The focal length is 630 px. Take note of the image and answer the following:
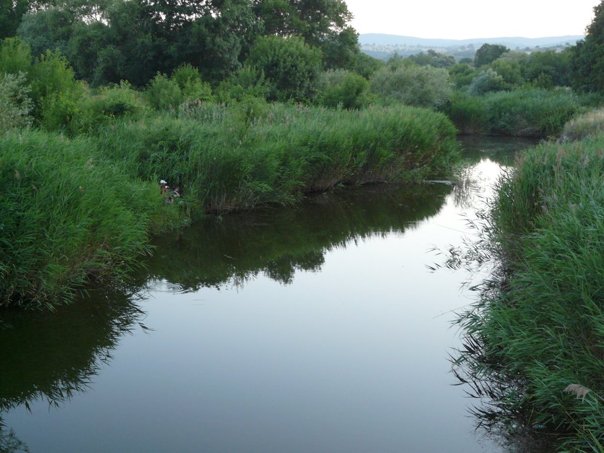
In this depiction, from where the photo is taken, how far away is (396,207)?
11.5m

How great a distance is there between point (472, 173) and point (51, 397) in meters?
12.6

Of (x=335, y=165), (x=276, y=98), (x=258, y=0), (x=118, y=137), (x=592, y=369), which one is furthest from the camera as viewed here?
(x=258, y=0)

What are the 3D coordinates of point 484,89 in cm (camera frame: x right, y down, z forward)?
(1008, -754, 3491)

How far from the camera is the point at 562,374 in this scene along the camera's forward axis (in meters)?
3.93

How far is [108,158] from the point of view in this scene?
873cm

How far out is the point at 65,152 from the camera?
22.4 ft

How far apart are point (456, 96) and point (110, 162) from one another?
848 inches

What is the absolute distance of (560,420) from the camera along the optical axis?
4027 mm

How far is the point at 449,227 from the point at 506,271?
3.29m

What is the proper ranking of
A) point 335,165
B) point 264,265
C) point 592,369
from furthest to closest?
point 335,165 > point 264,265 > point 592,369

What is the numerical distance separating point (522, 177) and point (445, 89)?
63.0ft

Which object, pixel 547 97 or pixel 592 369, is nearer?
pixel 592 369

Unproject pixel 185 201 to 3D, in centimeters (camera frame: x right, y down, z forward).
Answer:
(-173, -37, 938)

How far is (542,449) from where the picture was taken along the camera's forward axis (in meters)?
3.85

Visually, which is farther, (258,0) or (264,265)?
(258,0)

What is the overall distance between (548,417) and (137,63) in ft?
75.3

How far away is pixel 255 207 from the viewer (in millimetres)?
10617

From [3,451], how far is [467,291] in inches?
186

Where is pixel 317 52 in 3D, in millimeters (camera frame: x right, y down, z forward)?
(509, -5677, 20594)

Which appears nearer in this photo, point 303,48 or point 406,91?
point 303,48

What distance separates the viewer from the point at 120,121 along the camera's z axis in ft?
33.5

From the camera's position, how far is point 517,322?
15.0ft
